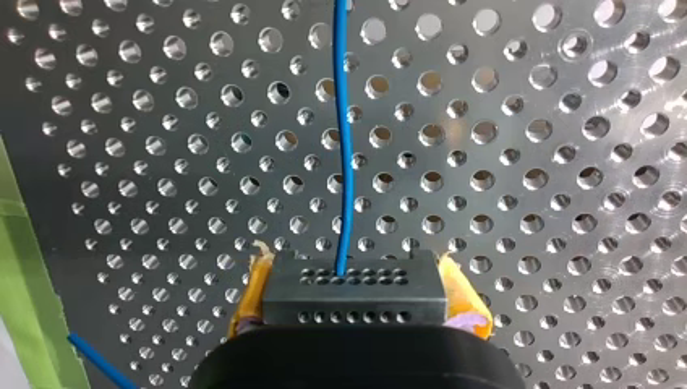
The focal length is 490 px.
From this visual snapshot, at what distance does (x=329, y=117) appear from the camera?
0.20 m

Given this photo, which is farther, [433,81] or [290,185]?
[290,185]

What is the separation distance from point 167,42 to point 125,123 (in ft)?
0.14

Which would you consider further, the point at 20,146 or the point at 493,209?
the point at 20,146

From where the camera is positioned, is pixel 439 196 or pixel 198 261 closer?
pixel 439 196

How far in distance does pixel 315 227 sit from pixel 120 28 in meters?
0.11

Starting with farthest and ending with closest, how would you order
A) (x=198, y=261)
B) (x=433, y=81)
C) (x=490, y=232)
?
1. (x=198, y=261)
2. (x=490, y=232)
3. (x=433, y=81)

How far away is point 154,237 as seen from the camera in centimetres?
23.9

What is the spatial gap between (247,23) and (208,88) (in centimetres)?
3.2

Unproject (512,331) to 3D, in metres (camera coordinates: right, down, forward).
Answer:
(0.078, 0.058, 0.229)

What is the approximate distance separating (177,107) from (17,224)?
0.384 ft

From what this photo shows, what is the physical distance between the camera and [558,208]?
20.0 cm

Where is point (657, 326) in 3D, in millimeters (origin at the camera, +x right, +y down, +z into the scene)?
(138, 52, 216)

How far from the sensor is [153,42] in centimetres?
19.6

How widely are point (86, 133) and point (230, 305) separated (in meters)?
0.10

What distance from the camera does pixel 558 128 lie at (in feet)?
0.61

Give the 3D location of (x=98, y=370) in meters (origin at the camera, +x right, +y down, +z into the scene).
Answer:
(-0.146, 0.095, 0.289)

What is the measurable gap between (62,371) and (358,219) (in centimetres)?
21.4

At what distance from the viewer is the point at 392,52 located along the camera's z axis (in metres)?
0.18

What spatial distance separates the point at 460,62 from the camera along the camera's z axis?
0.594 ft

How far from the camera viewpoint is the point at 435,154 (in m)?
0.20

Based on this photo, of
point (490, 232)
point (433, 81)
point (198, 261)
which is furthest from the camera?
point (198, 261)

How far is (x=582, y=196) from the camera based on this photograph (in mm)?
196
